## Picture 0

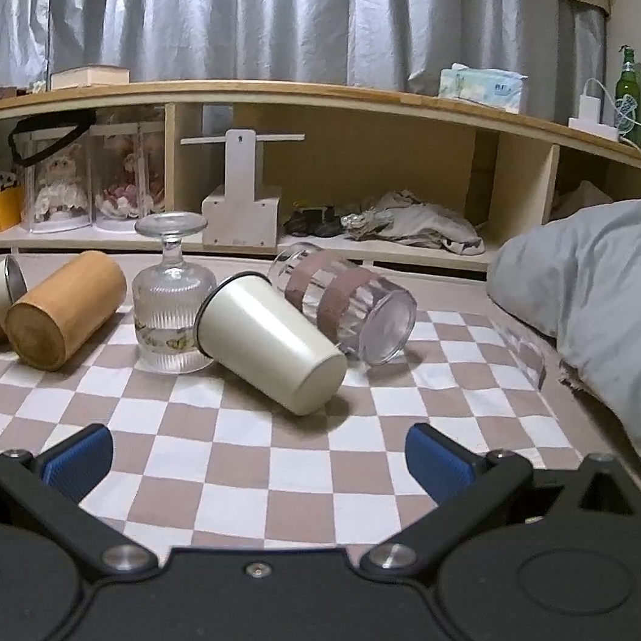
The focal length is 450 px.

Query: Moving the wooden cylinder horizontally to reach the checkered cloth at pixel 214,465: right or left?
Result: right
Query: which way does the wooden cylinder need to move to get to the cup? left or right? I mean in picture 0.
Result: right
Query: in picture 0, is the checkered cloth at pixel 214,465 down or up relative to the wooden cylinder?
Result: down
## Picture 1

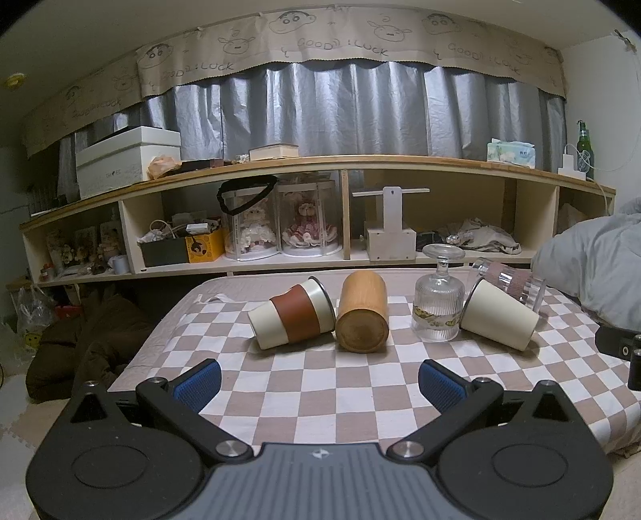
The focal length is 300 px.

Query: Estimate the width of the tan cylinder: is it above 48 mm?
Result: yes
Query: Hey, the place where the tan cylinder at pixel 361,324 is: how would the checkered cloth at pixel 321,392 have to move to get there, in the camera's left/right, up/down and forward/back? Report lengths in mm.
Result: 49 to the right / 71 up / 46 forward
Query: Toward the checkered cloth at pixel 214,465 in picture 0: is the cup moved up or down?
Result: down
